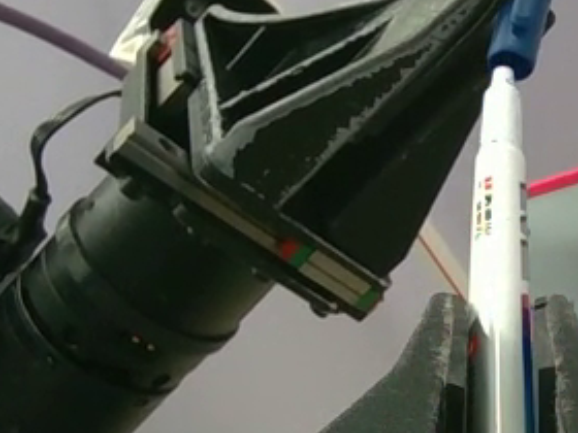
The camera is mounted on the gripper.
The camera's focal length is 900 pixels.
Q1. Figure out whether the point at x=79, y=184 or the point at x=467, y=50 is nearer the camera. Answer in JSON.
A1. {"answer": "point at x=467, y=50"}

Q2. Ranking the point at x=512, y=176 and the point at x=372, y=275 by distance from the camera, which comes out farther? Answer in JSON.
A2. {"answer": "point at x=372, y=275"}

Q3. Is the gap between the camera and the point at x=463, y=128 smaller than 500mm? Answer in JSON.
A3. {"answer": true}

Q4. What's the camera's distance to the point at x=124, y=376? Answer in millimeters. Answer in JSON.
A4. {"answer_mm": 276}

